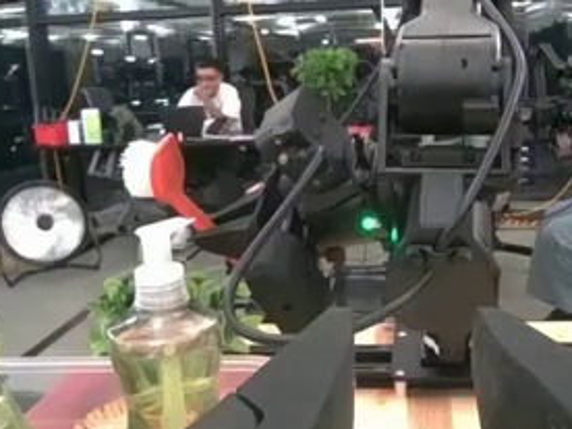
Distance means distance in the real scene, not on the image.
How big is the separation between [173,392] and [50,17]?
16.799 ft

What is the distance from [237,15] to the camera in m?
4.767

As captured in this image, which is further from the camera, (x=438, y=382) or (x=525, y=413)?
(x=438, y=382)

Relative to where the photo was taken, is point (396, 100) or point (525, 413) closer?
point (525, 413)

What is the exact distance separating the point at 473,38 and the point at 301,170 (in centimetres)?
13.3

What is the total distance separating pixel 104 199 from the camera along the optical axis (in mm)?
4850

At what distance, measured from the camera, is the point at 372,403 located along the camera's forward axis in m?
0.659

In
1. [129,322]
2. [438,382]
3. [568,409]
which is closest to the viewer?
[568,409]

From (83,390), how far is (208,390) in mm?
125

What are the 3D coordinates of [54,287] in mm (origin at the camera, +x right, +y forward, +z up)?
(-1371, 4173, -437)

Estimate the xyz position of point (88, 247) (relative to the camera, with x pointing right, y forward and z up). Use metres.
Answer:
(-1.350, 4.793, -0.231)

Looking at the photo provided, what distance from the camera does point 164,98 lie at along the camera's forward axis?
496.6 cm

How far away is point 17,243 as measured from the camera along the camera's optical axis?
12.874 feet

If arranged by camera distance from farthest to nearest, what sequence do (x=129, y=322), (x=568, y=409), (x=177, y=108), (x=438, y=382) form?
(x=177, y=108) > (x=438, y=382) > (x=129, y=322) > (x=568, y=409)

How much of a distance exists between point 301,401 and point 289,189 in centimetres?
37.5

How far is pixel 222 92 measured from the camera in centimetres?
447.4

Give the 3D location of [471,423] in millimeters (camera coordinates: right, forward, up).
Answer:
(173, 604, -195)

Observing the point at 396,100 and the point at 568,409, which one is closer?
the point at 568,409

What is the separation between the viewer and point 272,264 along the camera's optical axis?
0.421 metres

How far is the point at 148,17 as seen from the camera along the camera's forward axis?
192.17 inches

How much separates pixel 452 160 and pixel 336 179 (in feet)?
0.267

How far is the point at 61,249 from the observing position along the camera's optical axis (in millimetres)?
3940

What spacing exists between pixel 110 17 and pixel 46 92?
0.741 m
